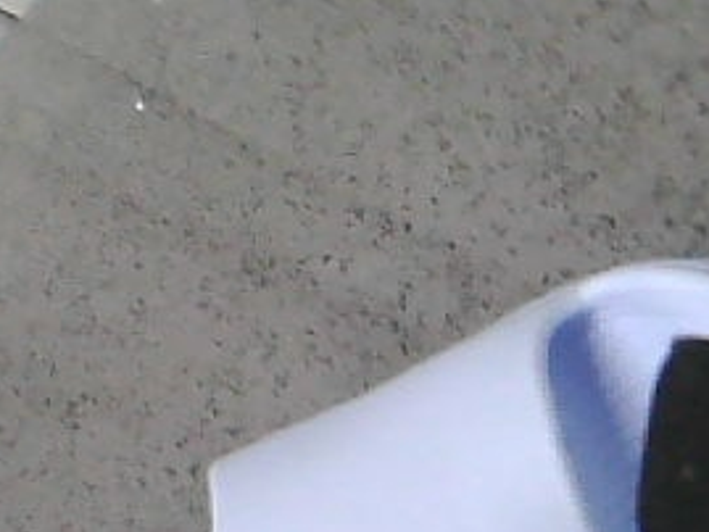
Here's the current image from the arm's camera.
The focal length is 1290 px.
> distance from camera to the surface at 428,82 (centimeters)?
The depth is 37.2 centimeters.
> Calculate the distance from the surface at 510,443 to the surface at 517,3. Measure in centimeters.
Around 15.0 centimeters, point to point.
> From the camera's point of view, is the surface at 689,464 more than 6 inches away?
Nope.
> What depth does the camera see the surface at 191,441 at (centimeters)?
That's 39.3 centimeters.
